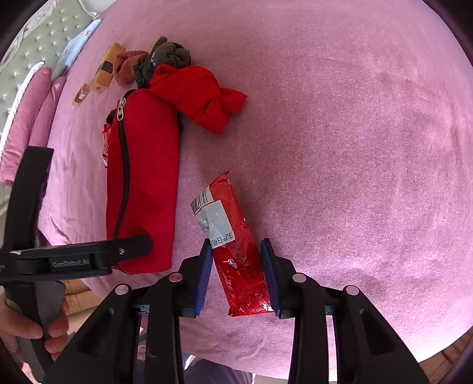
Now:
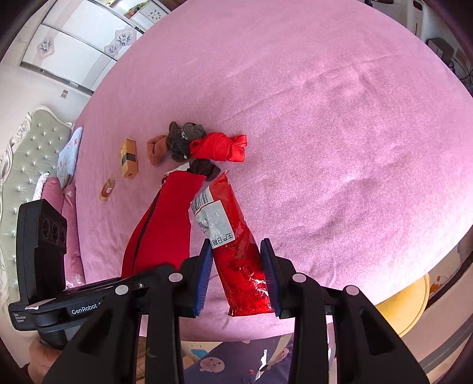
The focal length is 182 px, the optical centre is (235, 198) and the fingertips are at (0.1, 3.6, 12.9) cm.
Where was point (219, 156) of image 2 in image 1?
[185, 105]
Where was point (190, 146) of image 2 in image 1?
[153, 75]
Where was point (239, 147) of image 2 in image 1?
[225, 108]
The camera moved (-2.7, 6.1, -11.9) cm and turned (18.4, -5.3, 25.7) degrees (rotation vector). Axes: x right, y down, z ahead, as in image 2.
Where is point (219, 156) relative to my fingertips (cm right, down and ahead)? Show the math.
In image 1: (185, 105)
Lens distortion: large, but it mostly cancels out here
With the camera's turn undone = (185, 105) rotated by (-18.4, 5.3, -25.7) degrees = (186, 193)
Shift in y = 193 - 156 = 37 px
Pixels from centre = 193 - 198 = -5 px
Depth = (focal length * move down - pixels from centre * move ahead) / shift = (182 * 6.1 - (-5) * (-11.9)) / 37 = (1110.2 - 59.5) / 37 = 1050.7 / 37 = 28.4 cm
Right of the camera ~ -2.6 cm
Down from the camera ~ -6.7 cm
Offset = (right, down, depth) - fingertips = (-2.6, -6.7, 28.4) - (0.1, 3.6, 12.9) = (-2.7, -10.3, 15.5) cm
Between the fingers? no
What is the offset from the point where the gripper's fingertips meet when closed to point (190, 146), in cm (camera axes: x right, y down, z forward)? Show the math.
In image 1: (153, 75)
Lens distortion: too large to triangulate
Depth ~ 28.7 cm
Right of the camera ~ -7.4 cm
Down from the camera ~ -8.7 cm
Offset = (right, down, depth) - fingertips = (-7.4, -8.7, 28.7) - (0.1, 3.6, 12.9) = (-7.5, -12.3, 15.8) cm
Between the fingers? no
